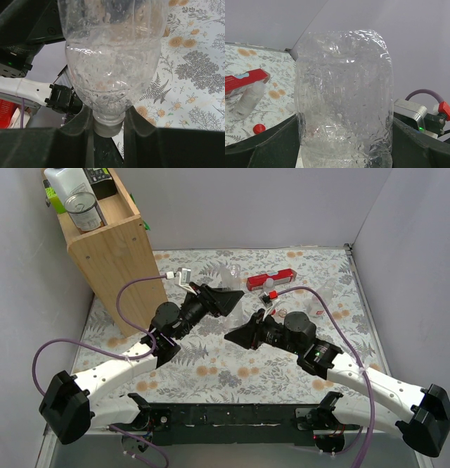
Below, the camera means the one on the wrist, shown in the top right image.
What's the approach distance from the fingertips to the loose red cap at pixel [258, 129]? 13 centimetres
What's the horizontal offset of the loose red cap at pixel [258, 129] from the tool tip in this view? 23 centimetres to the left
